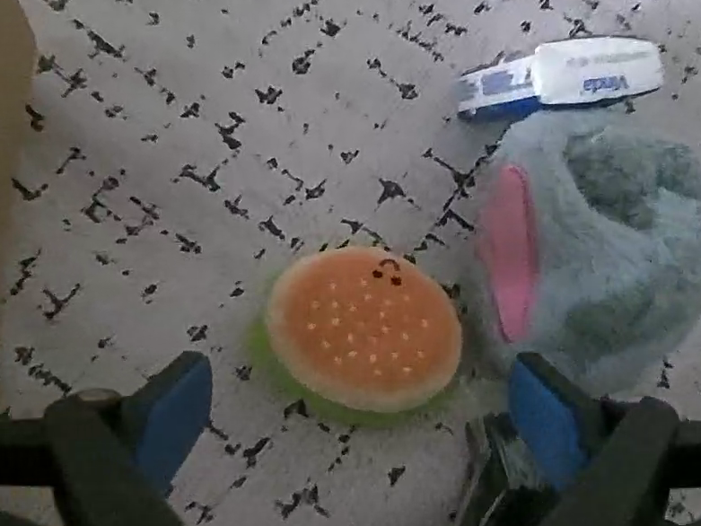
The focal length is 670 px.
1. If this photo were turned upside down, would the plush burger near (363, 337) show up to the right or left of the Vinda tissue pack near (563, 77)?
right
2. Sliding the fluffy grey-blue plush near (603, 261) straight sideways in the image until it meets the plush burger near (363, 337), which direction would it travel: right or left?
left
